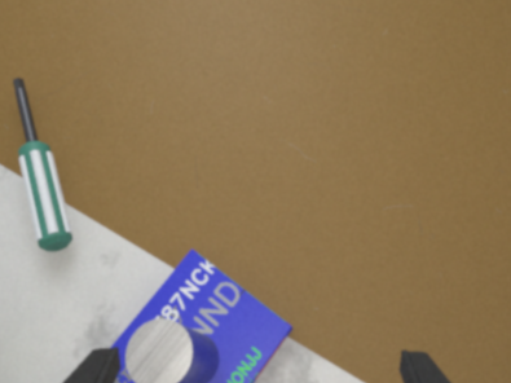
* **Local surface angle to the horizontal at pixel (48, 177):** 52 degrees
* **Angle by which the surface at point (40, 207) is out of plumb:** 84 degrees
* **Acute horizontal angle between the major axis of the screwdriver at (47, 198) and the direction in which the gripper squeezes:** 67 degrees
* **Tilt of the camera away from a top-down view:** 23 degrees
